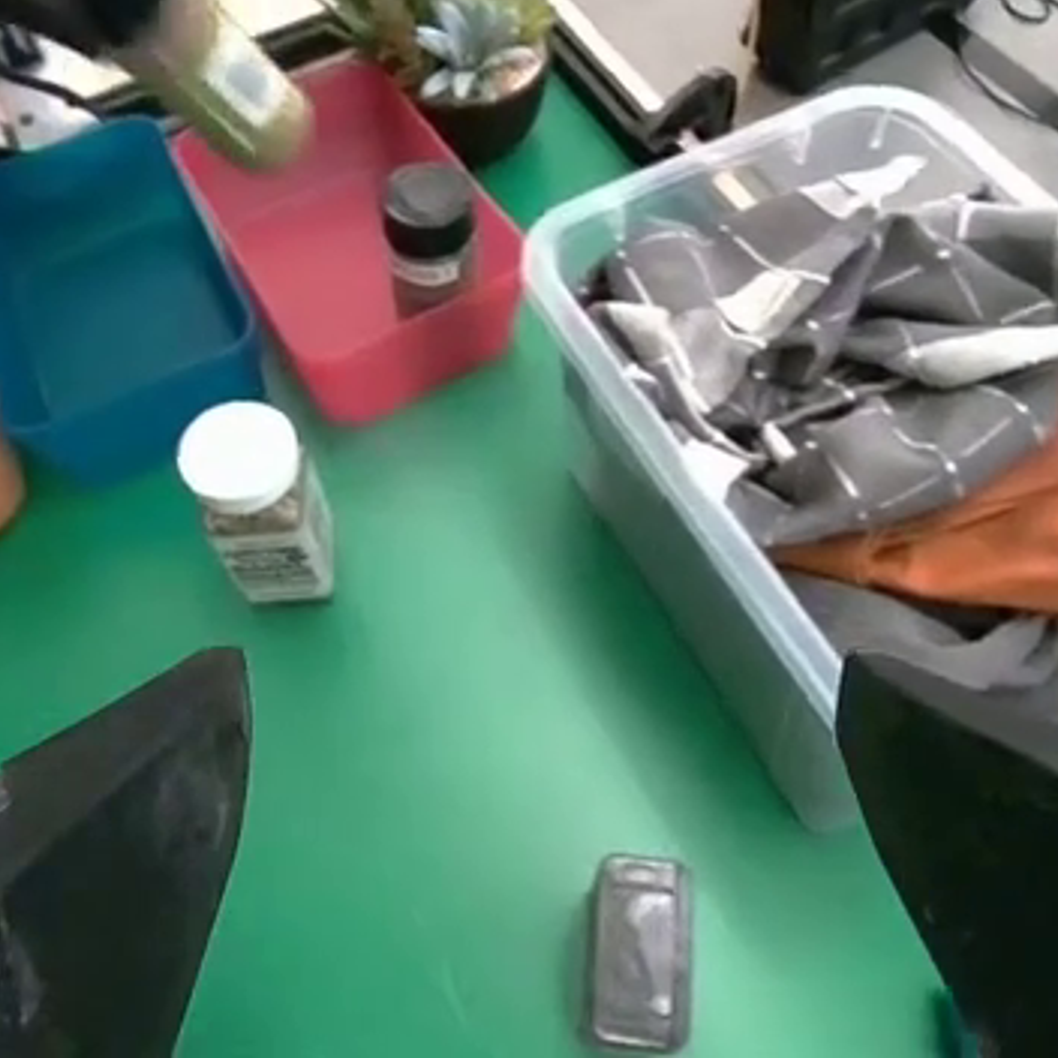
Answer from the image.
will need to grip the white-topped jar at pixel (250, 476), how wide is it Approximately 4.8 cm
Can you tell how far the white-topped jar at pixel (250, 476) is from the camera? Approximately 37.4 cm
